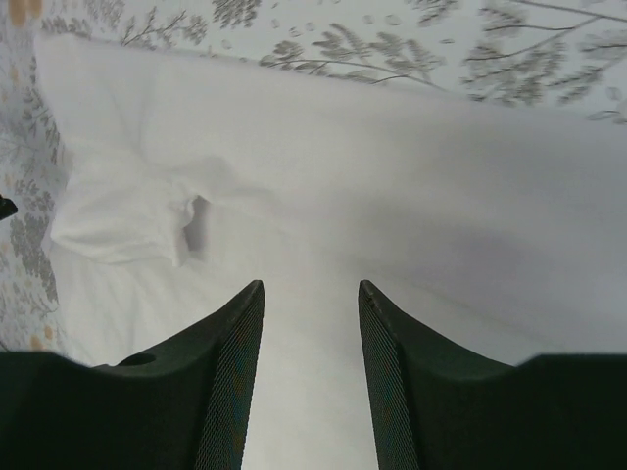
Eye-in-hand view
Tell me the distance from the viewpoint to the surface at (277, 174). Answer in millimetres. 234 mm
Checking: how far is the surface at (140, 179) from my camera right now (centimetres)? 31.2 cm
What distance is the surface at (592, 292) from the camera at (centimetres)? 15.6 cm
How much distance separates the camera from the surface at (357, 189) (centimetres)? 20.6 cm
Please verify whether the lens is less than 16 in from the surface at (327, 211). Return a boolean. true
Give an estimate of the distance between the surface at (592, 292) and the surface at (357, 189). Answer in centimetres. 11.5 cm
